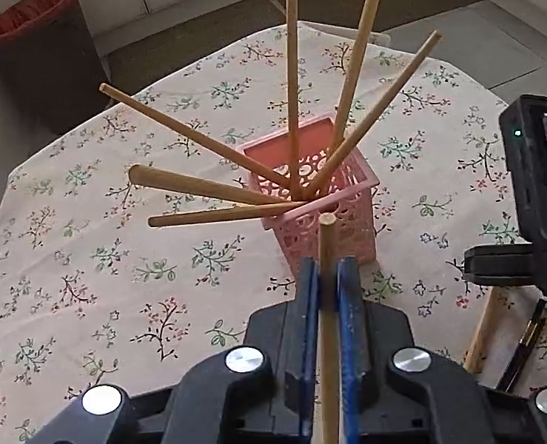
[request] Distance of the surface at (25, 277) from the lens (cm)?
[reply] around 43.2 centimetres
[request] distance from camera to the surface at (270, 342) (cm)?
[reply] around 9.0 centimetres
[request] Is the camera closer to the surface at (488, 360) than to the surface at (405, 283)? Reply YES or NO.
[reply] YES
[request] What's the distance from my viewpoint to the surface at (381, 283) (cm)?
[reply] around 34.7 centimetres
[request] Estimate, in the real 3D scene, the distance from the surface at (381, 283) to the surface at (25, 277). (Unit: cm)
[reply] around 35.7 centimetres
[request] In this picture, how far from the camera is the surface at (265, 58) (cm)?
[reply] around 54.2 centimetres
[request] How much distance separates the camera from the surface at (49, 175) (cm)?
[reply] around 50.9 centimetres
